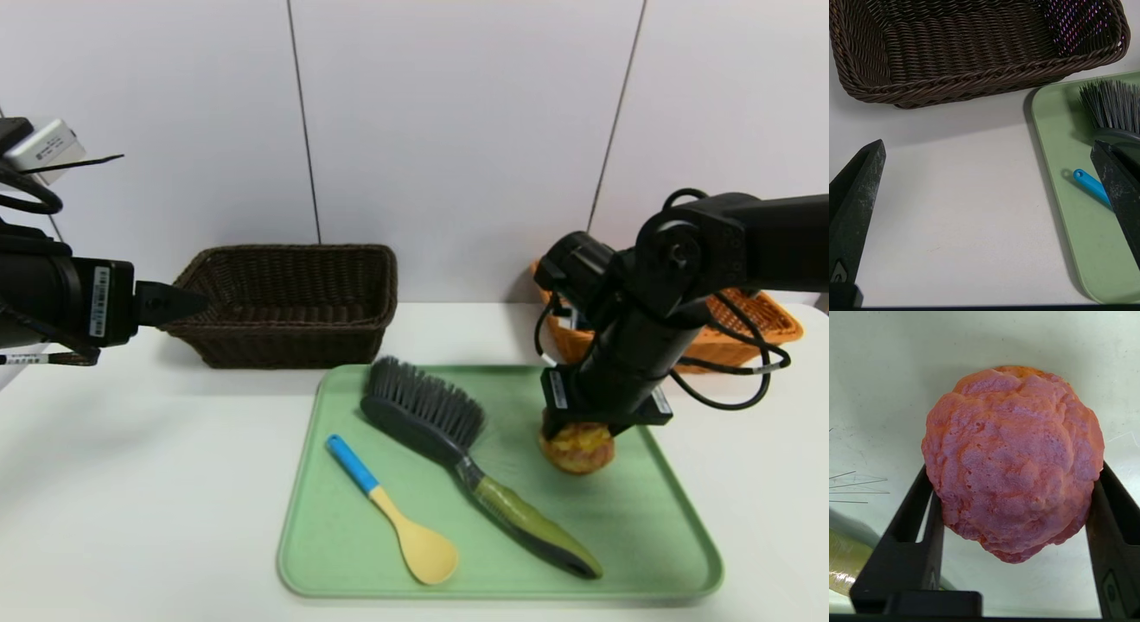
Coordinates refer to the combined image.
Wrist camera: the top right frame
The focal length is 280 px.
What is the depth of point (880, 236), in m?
0.317
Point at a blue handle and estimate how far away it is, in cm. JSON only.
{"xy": [1091, 185], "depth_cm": 31.7}
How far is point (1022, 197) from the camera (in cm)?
33.3
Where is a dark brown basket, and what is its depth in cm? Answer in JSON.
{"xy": [972, 47], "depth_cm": 38.4}
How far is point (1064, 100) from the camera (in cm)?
37.1
